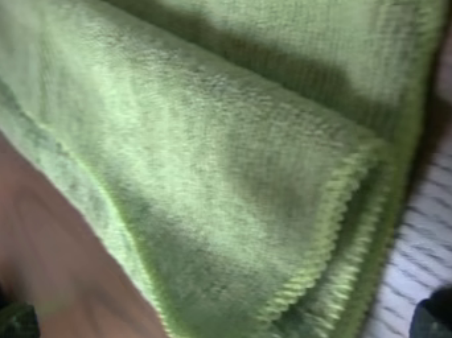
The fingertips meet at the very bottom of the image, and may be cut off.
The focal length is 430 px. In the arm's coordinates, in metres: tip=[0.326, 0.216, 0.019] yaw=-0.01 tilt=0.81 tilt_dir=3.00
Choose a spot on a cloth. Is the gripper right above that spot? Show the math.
Cloth: at (196, 73)
Where the gripper would land: (282, 295)
Offset right in the image ≈ -0.033 m
Offset up in the image ≈ 0.054 m
Image right, in the arm's axes = (cos(yaw), sin(yaw)) = (cos(-0.01), sin(-0.01)) = (1.000, -0.010)
Image up, in the arm's axes = (-sin(yaw), cos(yaw)) = (0.010, 1.000)
Move = offset right · image right + offset up · image up = -0.033 · (1.000, -0.010) + 0.054 · (0.010, 1.000) = (-0.032, 0.054) m
New position = tip + move = (0.326, 0.216) + (-0.032, 0.054) = (0.294, 0.270) m
Distance to move = √((-0.032)² + 0.054²) = 0.063 m
Lined up (within 0.02 m)? 0.063 ≥ 0.02, so no
